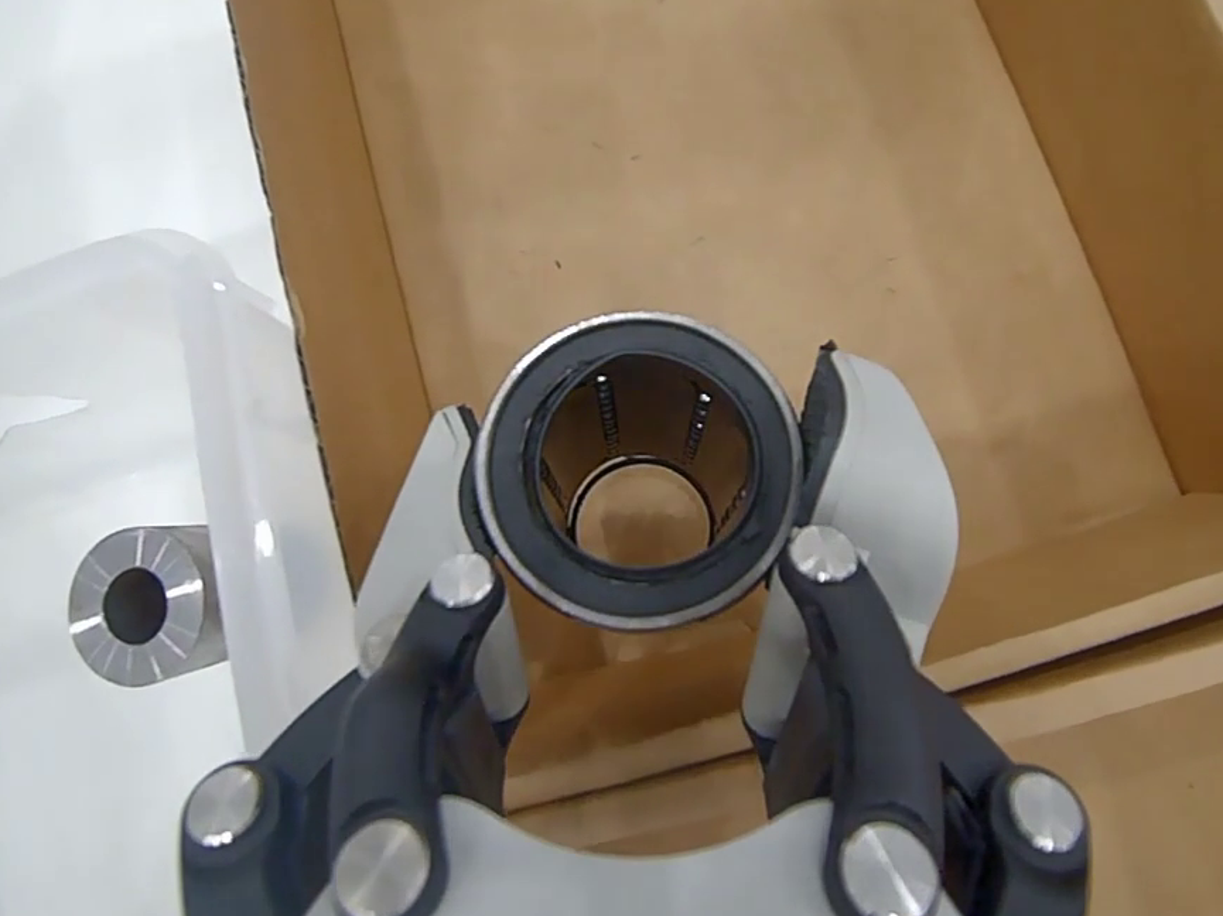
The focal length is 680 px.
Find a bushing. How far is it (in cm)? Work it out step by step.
Location: (140, 605)
Edge pixels: (131, 527), (153, 682)
Size in pixels = sqrt((153 - 131)^2 + (682 - 527)^2) = 157 px
Physical size ≈ 3.7 cm
Distance = focal length * physical size / size in pixels = 680 * 3.7 / 157 = 16.0 cm
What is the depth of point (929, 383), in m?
0.191
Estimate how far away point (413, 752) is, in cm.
6.7
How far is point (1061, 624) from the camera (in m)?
0.122
